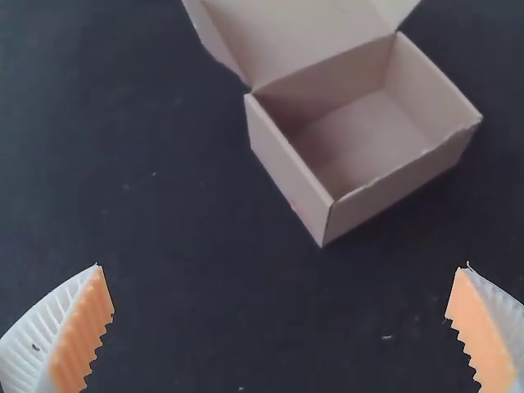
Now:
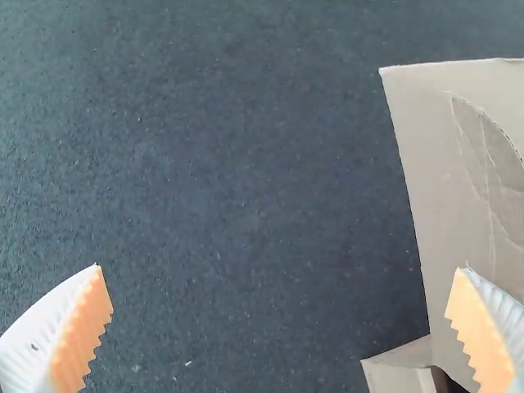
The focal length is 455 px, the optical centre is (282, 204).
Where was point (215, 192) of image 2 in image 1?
[157, 96]
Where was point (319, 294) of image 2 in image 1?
[220, 123]
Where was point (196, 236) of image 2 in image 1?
[150, 116]
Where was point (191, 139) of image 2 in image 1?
[141, 79]
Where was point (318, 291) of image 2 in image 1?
[218, 122]
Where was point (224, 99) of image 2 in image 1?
[155, 58]
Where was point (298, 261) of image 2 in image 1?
[205, 112]
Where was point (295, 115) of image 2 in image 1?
[192, 53]
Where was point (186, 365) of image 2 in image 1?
[153, 176]
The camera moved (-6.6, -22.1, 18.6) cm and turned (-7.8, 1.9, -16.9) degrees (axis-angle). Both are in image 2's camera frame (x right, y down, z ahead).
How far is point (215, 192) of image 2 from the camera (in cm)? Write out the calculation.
In image 1: (157, 96)
Lens distortion: too large to triangulate
Depth by eye ≈ 27.8 cm
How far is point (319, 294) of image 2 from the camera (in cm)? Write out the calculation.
In image 1: (220, 123)
Lens distortion: small
With the camera's turn undone = (220, 123) rotated by (7.8, -1.9, 16.9) degrees = (239, 40)
Parallax in y = 40 − 294 = -254 px
Pixels from centre = 40 − 204 = -164 px
Depth = (focal length × move down − pixels from centre × move ahead) / parallax = (455 × (-22.1) − (-164) × 18.6) / (-254) = (-10055.5 − (-3050.4)) / (-254) = -7005.1 / (-254) = 27.6 cm
